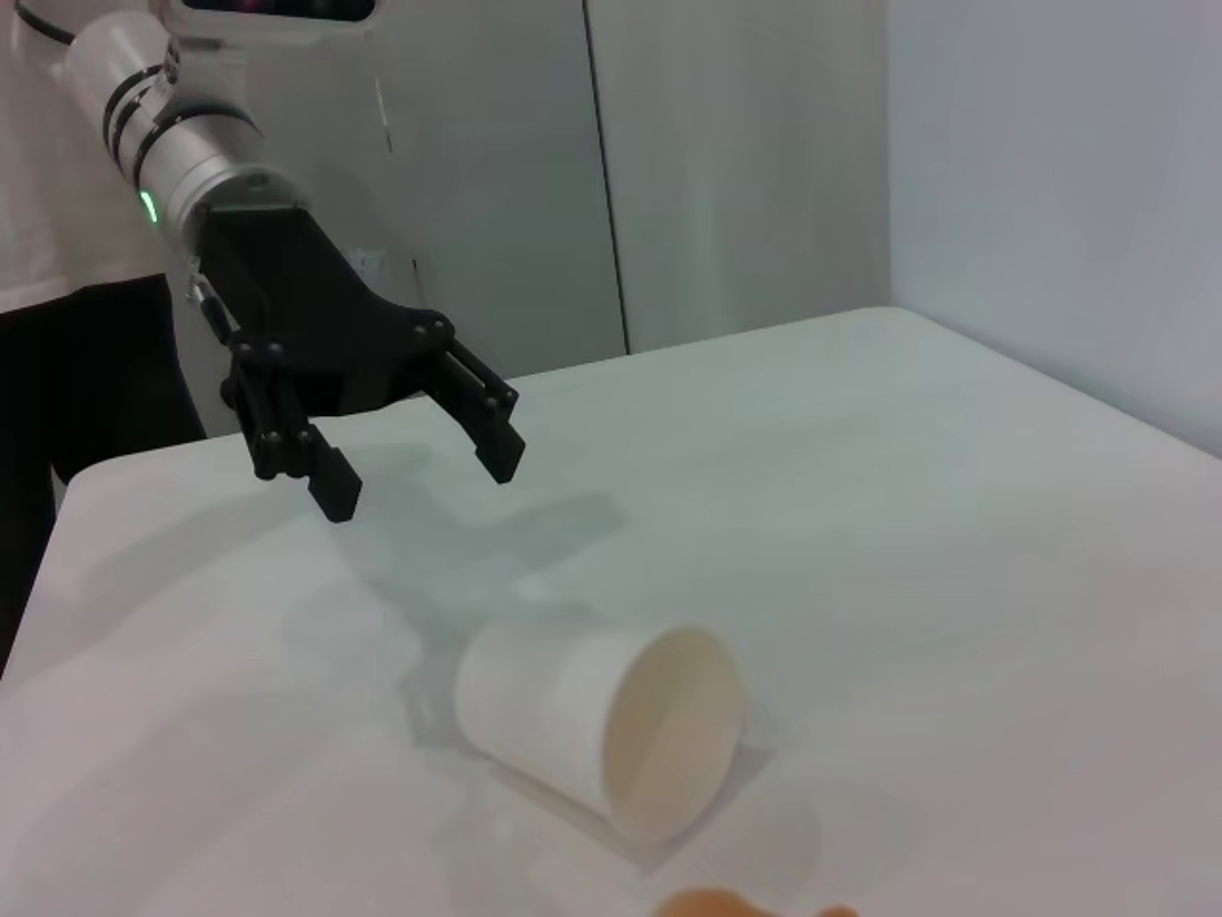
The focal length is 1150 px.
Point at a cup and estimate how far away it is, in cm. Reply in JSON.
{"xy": [600, 744], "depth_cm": 38.9}
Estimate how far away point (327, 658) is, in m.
0.517
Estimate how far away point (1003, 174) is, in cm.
75.4
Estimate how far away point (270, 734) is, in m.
0.470
